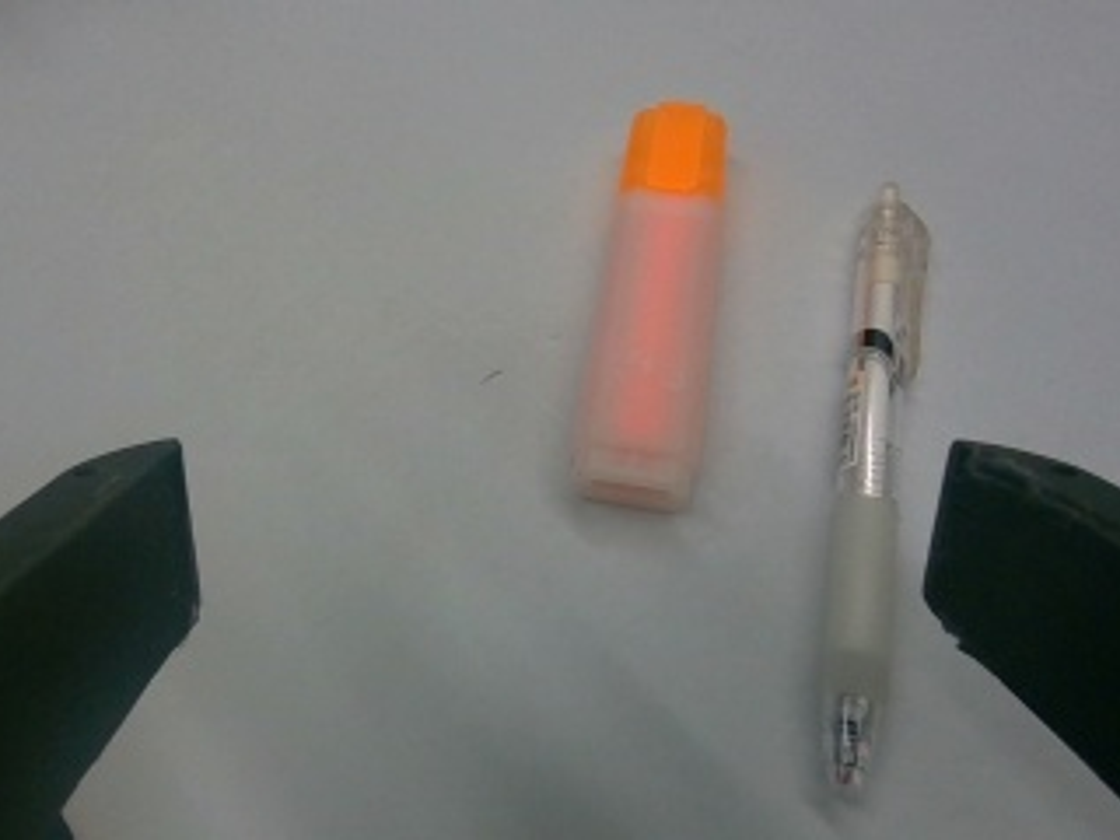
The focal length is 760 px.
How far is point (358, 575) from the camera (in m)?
0.15
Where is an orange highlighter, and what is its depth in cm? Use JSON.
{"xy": [656, 327], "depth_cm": 16.4}
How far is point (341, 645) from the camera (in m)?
0.15
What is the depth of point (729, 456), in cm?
16.3
